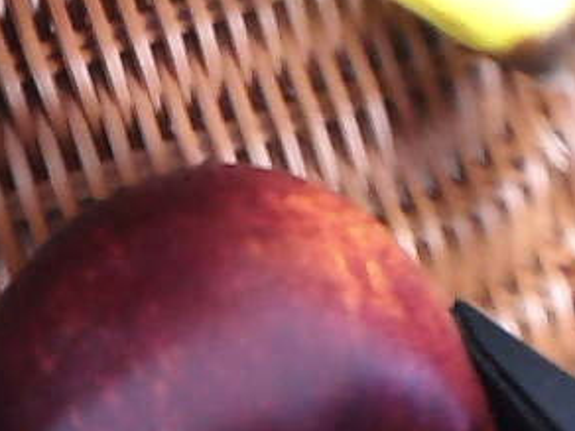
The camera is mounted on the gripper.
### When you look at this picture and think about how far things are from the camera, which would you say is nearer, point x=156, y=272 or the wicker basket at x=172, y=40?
point x=156, y=272

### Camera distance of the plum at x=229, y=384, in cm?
8.7 cm

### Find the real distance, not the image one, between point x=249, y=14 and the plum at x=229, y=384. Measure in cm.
7.6 cm

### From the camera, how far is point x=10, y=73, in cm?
13.7 cm

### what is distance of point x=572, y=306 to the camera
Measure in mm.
163 mm

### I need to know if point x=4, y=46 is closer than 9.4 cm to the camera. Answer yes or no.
no

